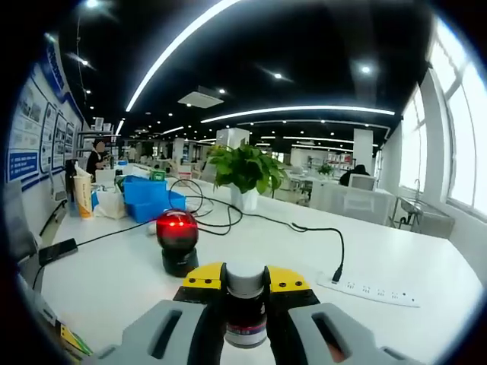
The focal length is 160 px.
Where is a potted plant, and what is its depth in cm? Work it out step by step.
Location: (246, 171)
Opposite edges: (223, 146), (264, 192)
Apparent size = sqrt((264 - 223)^2 + (192 - 146)^2) = 62 px
Actual size ≈ 28.6 cm
Distance from the camera = focal length * actual size / apparent size = 160 * 28.6 / 62 = 73.8 cm
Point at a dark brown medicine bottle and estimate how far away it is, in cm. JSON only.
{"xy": [246, 314], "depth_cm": 8.7}
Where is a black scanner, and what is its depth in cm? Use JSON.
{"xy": [176, 242], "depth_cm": 27.1}
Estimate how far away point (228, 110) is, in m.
4.495
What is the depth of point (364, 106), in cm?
275.8
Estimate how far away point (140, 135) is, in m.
5.004
